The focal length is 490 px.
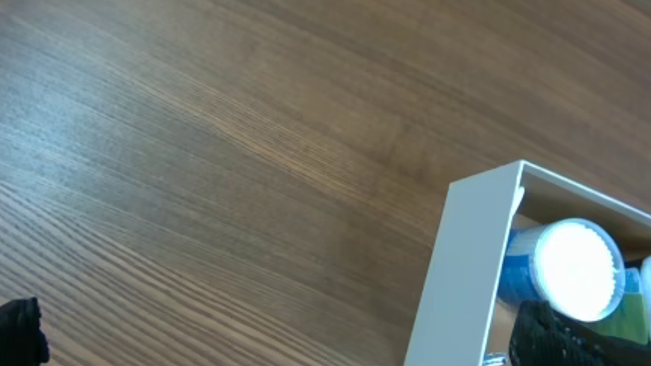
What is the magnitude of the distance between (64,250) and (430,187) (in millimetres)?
329

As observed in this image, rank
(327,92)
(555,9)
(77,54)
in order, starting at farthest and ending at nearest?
(555,9), (327,92), (77,54)

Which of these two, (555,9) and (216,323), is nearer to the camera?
(216,323)

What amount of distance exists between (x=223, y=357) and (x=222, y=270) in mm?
69

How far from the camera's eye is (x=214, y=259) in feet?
1.34

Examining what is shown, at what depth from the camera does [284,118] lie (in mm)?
451

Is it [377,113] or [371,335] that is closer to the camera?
[371,335]

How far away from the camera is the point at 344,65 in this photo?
480mm

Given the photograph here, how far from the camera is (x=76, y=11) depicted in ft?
1.35

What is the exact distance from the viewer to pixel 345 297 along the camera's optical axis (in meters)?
0.44

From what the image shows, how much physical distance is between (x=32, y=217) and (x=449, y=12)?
0.45 m

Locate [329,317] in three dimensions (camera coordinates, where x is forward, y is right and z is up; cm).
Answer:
(42.9, 0.2, -11.4)

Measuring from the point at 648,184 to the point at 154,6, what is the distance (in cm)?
54.7

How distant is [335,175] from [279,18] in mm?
163

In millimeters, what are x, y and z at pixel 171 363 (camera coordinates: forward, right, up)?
(385, -122, -143)

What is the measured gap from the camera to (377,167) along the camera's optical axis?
1.538 feet

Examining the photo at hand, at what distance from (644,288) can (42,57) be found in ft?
1.74

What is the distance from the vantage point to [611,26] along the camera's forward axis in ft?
1.94

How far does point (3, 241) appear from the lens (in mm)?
363

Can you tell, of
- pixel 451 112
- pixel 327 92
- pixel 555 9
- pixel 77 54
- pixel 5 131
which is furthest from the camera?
pixel 555 9

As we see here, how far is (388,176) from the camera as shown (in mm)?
470

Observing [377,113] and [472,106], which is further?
[472,106]

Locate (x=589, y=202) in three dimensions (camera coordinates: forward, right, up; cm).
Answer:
(42.4, 21.7, -1.5)
